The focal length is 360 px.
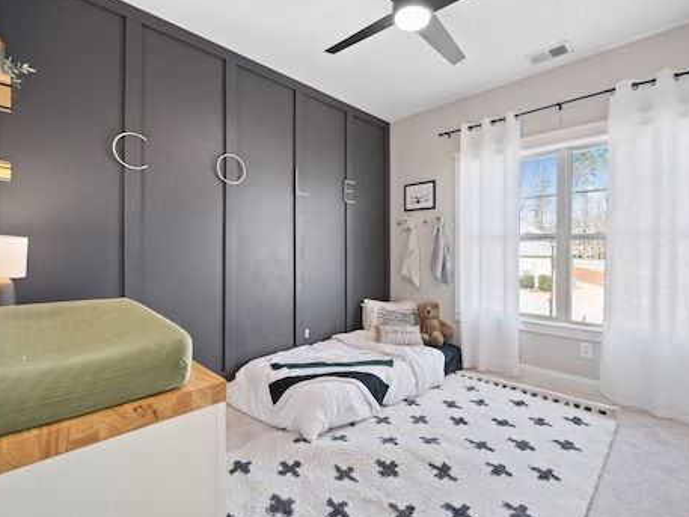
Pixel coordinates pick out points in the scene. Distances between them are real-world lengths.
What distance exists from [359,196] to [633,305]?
2.68 metres

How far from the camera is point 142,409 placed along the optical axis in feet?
2.52

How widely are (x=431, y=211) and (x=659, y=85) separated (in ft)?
6.75

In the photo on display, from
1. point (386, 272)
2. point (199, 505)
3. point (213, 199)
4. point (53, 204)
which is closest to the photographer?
point (199, 505)

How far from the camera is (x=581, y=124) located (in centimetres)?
280

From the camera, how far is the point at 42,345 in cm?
89

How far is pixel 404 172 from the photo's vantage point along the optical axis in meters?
4.12

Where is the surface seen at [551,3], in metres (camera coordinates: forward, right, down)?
(2.23, 1.33, -1.62)

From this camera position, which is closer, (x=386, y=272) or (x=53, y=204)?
(x=53, y=204)

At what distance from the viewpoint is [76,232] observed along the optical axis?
7.54 feet

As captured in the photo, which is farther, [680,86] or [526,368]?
[526,368]

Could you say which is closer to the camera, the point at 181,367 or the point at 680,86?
the point at 181,367

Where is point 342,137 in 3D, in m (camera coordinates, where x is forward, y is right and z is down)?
(3.82, 0.01, -1.26)

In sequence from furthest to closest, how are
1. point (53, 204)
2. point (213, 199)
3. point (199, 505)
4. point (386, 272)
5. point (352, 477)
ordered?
point (386, 272) → point (213, 199) → point (53, 204) → point (352, 477) → point (199, 505)

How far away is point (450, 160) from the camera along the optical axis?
12.2 ft

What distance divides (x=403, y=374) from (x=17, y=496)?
235cm

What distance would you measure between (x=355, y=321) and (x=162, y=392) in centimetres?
319

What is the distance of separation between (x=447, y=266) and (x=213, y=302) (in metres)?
2.23

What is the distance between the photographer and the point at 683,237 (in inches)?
89.0

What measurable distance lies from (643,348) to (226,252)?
3202 mm

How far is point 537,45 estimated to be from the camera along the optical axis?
2.67 meters

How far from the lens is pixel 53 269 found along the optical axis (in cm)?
222

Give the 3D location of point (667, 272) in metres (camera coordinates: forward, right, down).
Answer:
(2.33, 2.26, 0.10)
